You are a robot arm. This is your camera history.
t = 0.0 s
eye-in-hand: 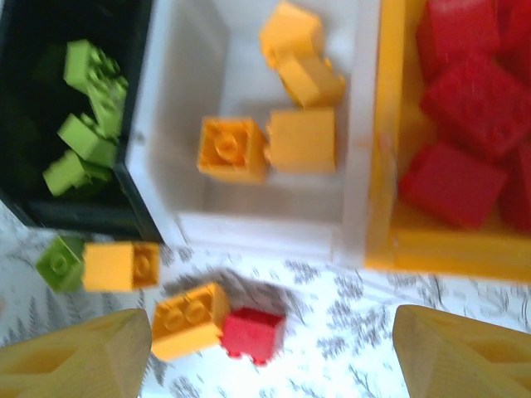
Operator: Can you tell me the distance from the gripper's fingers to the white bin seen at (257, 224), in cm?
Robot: 9.1 cm.
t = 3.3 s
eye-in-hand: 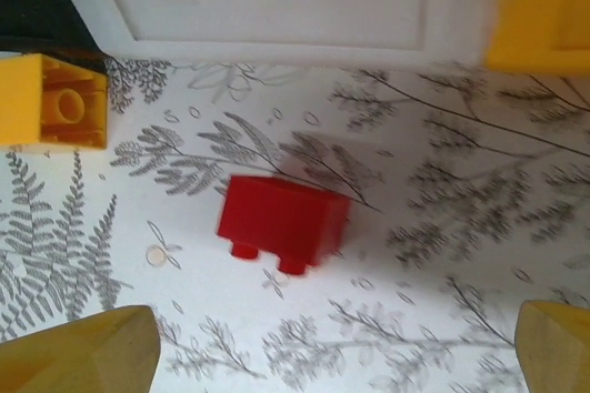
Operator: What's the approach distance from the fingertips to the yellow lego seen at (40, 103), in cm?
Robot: Estimated 7.5 cm.
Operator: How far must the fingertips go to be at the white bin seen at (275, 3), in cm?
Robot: My estimate: 8.4 cm.
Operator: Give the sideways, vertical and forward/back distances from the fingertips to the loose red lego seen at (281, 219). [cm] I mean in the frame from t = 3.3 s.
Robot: It's 1.5 cm left, 0.4 cm up and 3.6 cm forward.
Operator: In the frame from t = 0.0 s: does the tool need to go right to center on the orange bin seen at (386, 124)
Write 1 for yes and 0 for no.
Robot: 1
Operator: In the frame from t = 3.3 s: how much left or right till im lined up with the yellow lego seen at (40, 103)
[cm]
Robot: It's 10.2 cm left.
